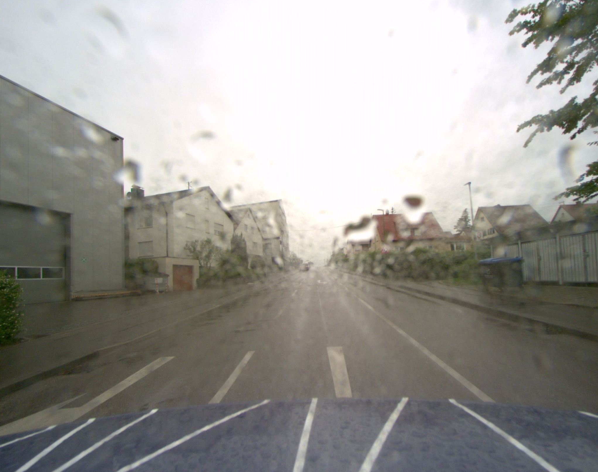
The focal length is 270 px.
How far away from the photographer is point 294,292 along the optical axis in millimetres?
15751

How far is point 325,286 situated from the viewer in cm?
1827

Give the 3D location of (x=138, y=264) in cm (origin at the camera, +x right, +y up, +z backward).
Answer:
(-1119, -207, -1950)

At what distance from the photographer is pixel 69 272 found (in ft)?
51.8

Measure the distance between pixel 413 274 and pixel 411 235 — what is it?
23.2m

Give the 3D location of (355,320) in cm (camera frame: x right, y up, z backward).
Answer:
(163, -244, -738)

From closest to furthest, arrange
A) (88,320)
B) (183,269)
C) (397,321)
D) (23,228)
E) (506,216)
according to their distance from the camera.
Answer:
(397,321) → (88,320) → (23,228) → (183,269) → (506,216)

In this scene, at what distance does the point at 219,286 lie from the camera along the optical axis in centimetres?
2380

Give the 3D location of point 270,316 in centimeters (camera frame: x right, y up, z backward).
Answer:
(-91, -272, -877)

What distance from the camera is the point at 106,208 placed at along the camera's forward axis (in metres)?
18.3

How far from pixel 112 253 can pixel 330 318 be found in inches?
658

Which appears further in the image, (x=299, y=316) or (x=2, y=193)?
(x=2, y=193)

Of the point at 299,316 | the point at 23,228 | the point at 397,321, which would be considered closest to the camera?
the point at 397,321

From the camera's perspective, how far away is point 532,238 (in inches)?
406

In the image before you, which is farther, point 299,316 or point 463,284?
point 463,284

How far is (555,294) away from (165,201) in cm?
2743

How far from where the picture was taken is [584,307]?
652 cm

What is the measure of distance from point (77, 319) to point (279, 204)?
52.5 m

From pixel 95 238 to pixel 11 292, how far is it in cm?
1313

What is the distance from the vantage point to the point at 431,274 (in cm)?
2062

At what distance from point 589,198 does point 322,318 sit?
26.4ft

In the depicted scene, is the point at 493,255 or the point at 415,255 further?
the point at 415,255

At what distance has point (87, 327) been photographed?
801 cm
